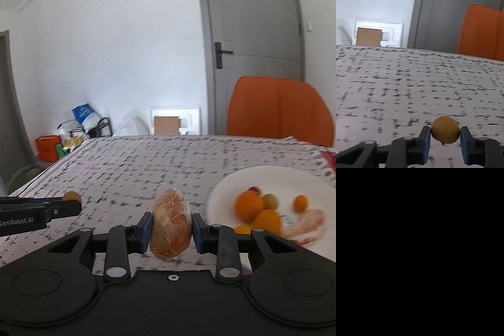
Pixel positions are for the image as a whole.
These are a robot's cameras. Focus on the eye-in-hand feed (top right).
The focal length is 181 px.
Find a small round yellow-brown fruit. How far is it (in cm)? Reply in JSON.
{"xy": [445, 129], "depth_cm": 14.2}
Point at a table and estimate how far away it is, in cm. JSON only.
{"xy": [390, 90], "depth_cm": 30.3}
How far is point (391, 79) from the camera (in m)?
0.337
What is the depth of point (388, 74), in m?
0.352
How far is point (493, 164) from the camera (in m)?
0.073
